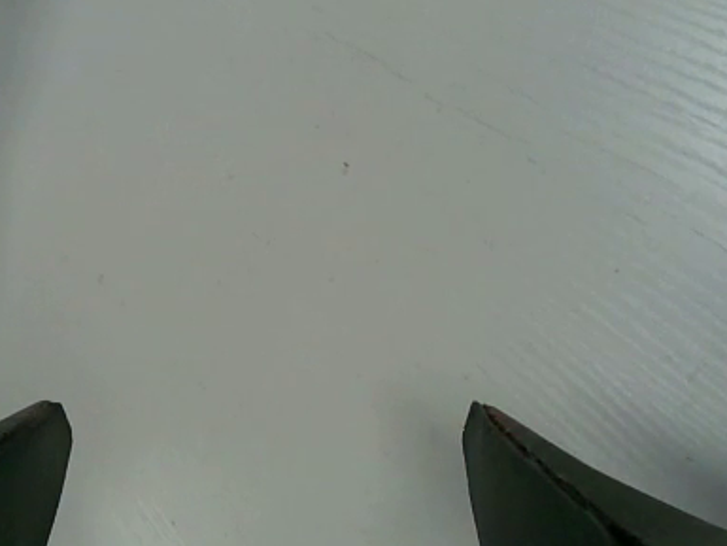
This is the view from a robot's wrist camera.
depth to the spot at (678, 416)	22.1 centimeters
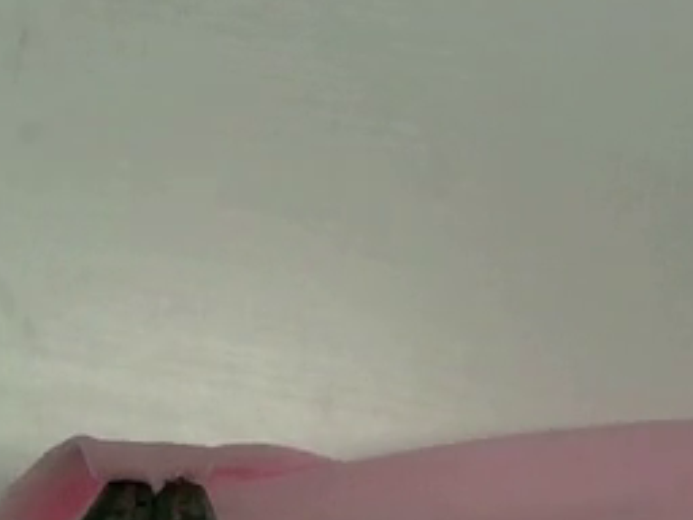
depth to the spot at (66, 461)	21.8 centimeters
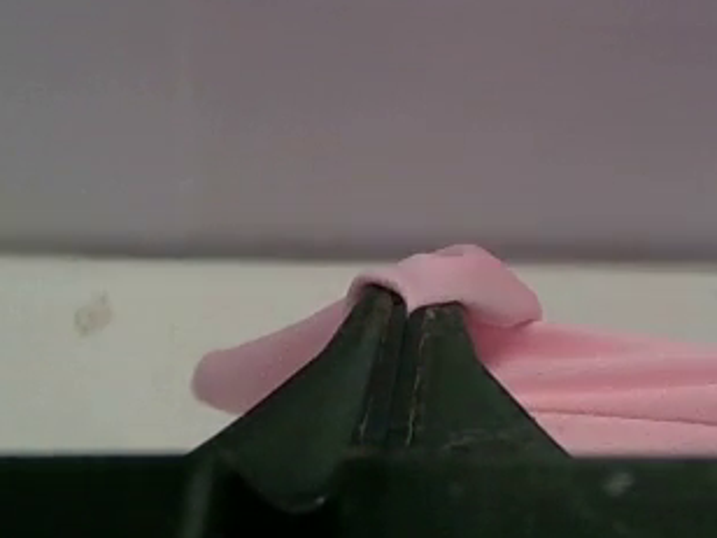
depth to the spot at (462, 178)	68.0 centimeters
